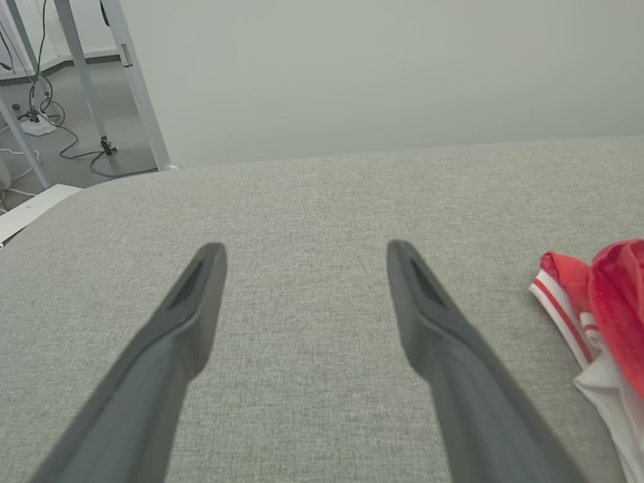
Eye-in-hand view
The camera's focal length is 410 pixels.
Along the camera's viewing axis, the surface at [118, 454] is 5.9cm out.
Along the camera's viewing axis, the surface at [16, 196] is 115.3cm out.
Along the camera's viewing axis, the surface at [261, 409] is 19.3cm out.
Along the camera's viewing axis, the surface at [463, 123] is 56.3cm out.
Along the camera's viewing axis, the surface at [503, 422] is 6.6cm out.
